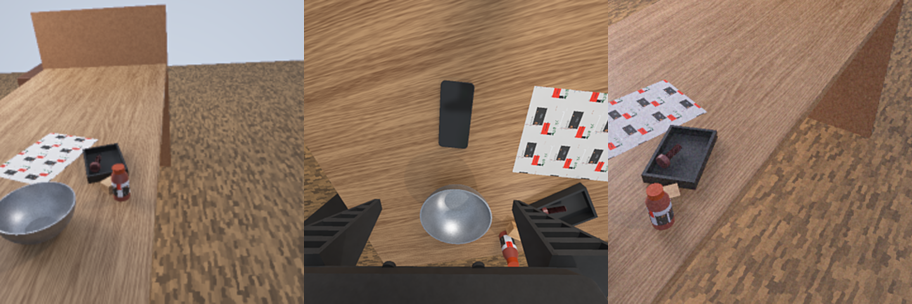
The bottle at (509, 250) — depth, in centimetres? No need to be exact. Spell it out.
Forty-three centimetres.
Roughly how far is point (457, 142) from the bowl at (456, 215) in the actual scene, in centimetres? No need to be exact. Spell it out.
Twenty-three centimetres.
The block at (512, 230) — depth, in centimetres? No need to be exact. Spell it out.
Forty-five centimetres.
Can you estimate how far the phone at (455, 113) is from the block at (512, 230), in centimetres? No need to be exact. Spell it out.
Thirty-seven centimetres.
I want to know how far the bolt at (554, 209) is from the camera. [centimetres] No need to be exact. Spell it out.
Forty-two centimetres.
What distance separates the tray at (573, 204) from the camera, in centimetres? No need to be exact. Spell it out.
Forty-three centimetres.
